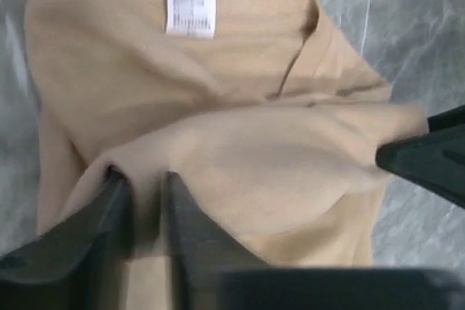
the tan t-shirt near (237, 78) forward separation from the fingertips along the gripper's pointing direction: 11 cm
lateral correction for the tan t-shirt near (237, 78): right
